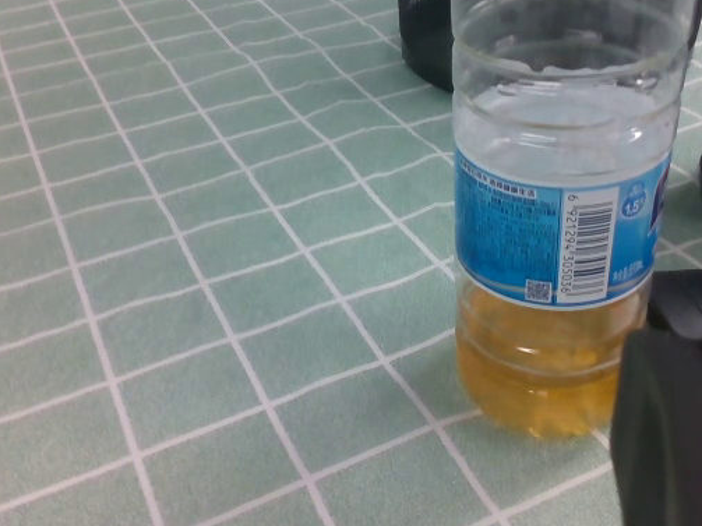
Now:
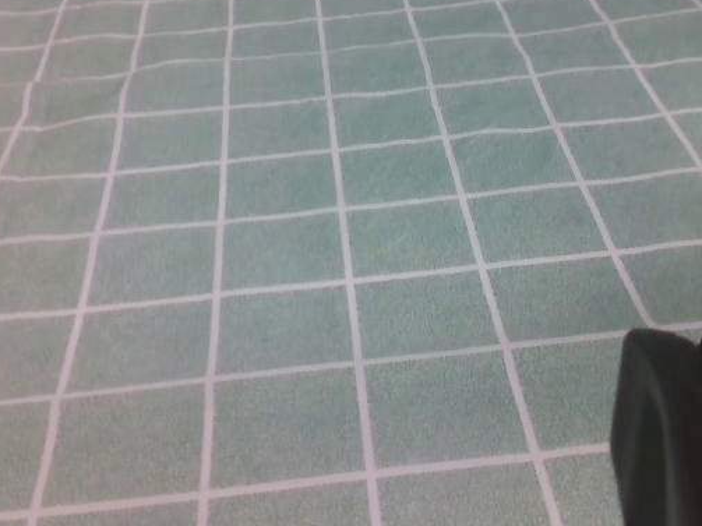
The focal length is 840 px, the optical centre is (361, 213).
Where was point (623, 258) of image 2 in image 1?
[276, 409]
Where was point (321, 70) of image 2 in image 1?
out of view
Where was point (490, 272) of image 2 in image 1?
[145, 460]
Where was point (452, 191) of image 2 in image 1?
[102, 378]
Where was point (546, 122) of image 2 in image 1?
[194, 280]
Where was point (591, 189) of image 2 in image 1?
[241, 342]
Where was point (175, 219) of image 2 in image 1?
out of view
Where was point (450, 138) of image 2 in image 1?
[96, 319]
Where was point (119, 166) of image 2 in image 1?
out of view
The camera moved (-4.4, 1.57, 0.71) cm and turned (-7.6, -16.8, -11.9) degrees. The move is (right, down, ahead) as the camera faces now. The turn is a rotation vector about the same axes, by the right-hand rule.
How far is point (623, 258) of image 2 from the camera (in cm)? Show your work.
Same point in image 1: (276, 409)
Lens distortion: small
Corrected for the turn = (276, 409) rotated by (7.6, 16.8, 11.9) degrees = (495, 300)
Parallax in x = 495 − 623 = -128 px
Pixels from centre = 495 − 361 = 134 px
Depth = (focal length × move right − pixels from centre × move ahead) ÷ parallax = (840 × (-4.4) − 134 × 0.71) ÷ (-128) = (-3696 − 95.14) ÷ (-128) = -3791.14 ÷ (-128) = 29.6 cm
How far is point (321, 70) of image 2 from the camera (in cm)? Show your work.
Same point in image 1: out of view, so can't triangulate
Depth by eye ≈ 41.4 cm
